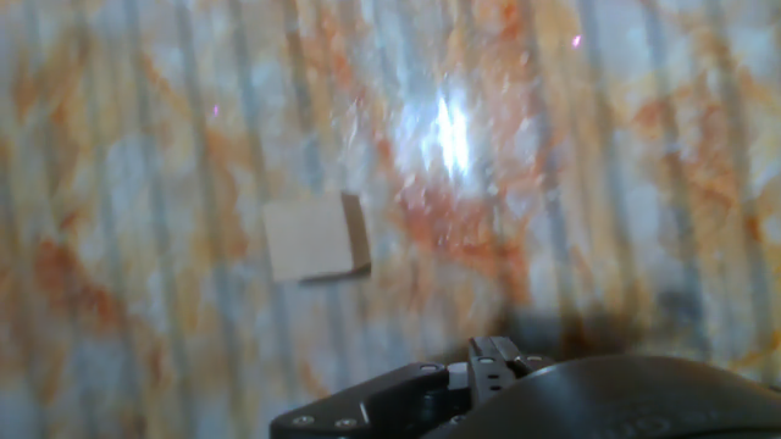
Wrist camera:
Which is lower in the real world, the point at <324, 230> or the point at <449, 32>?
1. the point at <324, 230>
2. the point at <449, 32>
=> 2.
